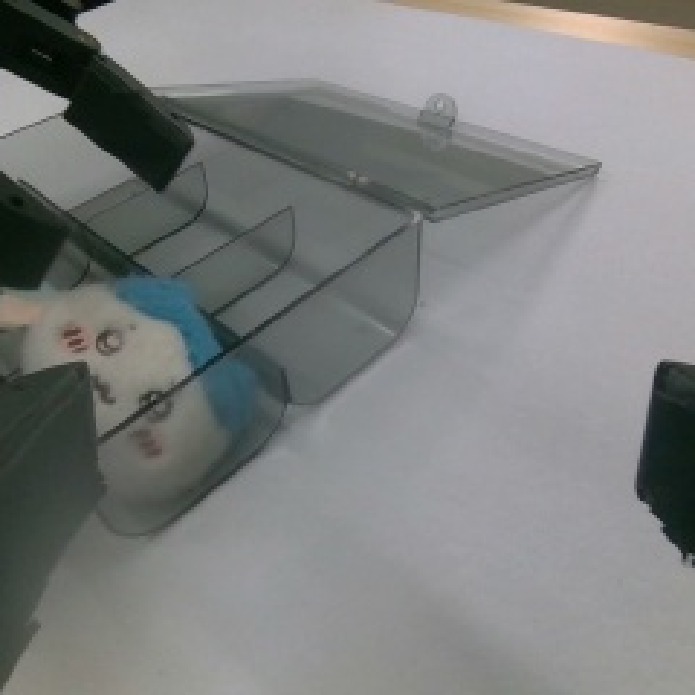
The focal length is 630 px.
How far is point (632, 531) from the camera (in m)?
0.157
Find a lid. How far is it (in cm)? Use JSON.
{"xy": [441, 166], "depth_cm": 29.0}
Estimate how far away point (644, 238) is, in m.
0.238
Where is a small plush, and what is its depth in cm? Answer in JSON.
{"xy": [125, 325], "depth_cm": 16.7}
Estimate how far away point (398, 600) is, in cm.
15.2
